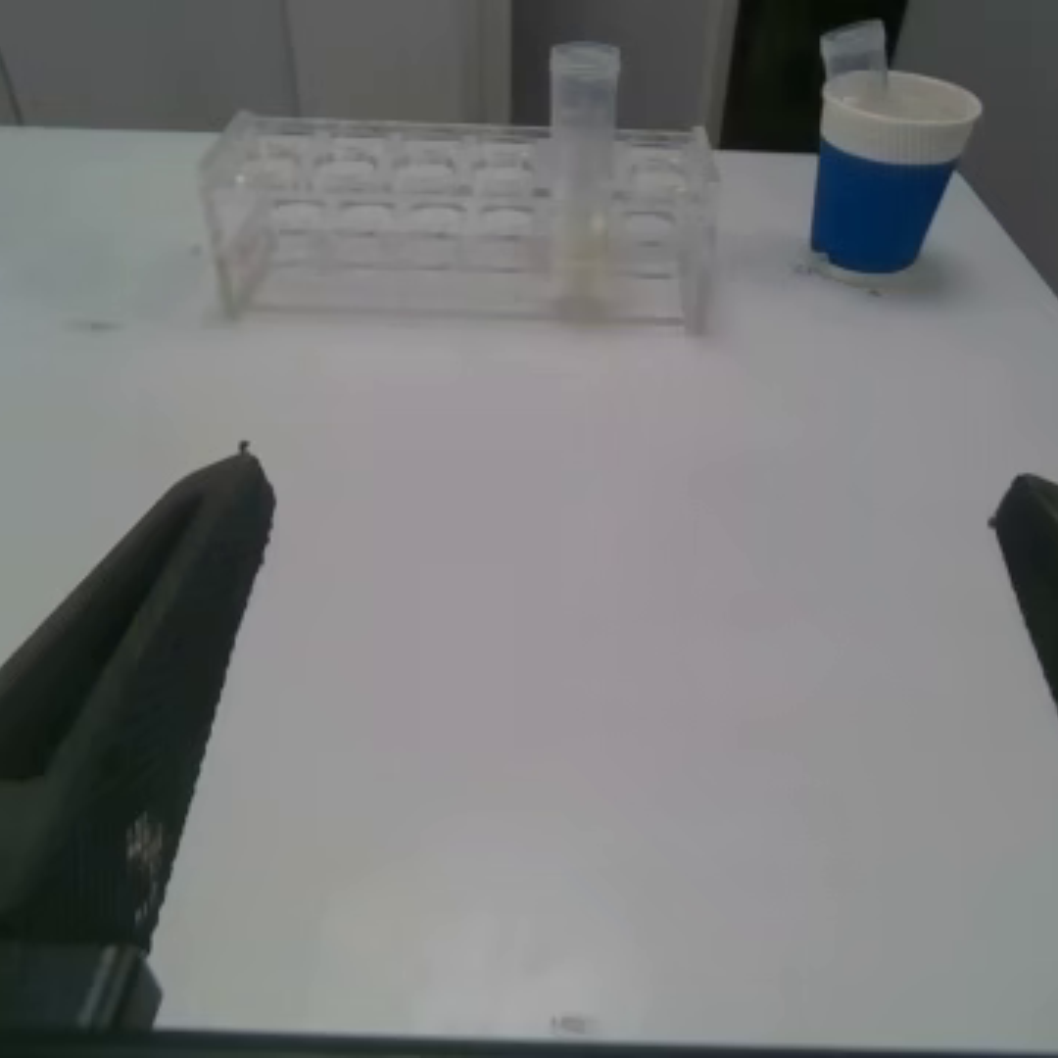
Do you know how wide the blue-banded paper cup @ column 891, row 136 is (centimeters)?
6.4 centimeters.
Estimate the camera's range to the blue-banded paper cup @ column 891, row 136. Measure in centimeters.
45.7 centimeters.
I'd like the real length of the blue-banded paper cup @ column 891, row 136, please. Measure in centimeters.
10.4 centimeters.
